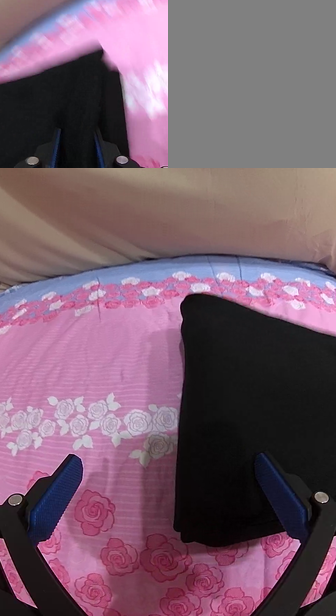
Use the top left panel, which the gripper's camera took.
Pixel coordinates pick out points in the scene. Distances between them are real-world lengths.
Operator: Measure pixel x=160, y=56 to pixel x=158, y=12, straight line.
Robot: About 12 centimeters, straight-line.
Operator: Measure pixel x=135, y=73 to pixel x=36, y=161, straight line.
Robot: About 14 centimeters, straight-line.
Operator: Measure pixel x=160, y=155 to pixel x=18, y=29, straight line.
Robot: About 52 centimeters, straight-line.
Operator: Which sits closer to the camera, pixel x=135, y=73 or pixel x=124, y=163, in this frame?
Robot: Going with pixel x=124, y=163.
